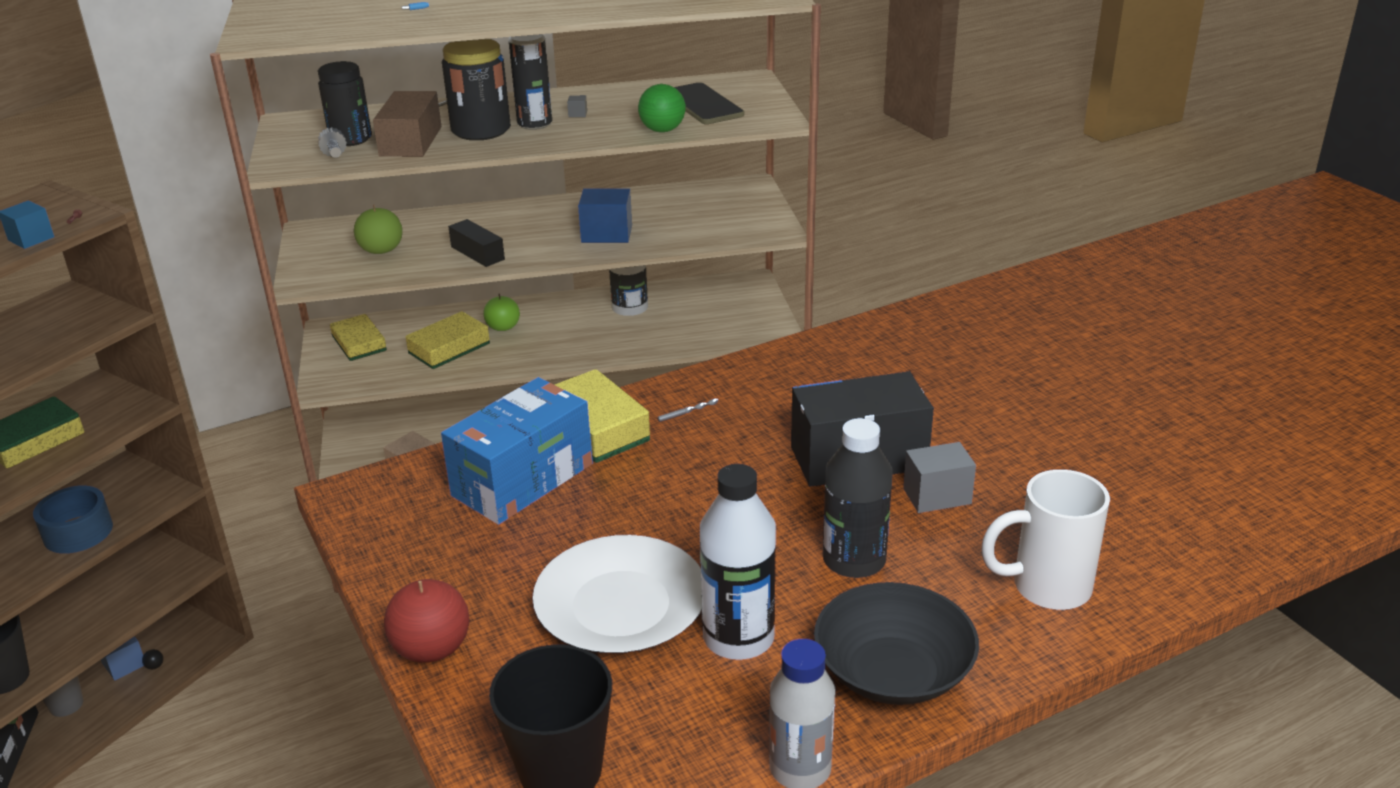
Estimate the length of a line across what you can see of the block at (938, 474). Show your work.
Physical size ≈ 5.8 cm
Edge pixels: (934, 446), (944, 508)
Apparent size = sqrt((944 - 934)^2 + (508 - 446)^2) = 63 px
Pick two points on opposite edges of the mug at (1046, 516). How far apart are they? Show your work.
Physical size ≈ 11.1 cm
Edge pixels: (1031, 601), (1055, 470)
Apparent size = sqrt((1055 - 1031)^2 + (601 - 470)^2) = 133 px
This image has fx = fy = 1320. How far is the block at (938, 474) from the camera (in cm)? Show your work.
Depth = focal length * physical size / apparent size = 1320 * 5.8 / 63 = 121.5 cm
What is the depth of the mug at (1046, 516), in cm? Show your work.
Depth = focal length * physical size / apparent size = 1320 * 11.1 / 133 = 110.2 cm
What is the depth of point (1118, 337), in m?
1.461
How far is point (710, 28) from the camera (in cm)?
466.7
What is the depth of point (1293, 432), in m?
1.302
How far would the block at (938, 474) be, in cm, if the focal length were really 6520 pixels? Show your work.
Depth = focal length * physical size / apparent size = 6520 * 5.8 / 63 = 600.3 cm
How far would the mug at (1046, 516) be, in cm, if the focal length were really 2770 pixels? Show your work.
Depth = focal length * physical size / apparent size = 2770 * 11.1 / 133 = 231.2 cm
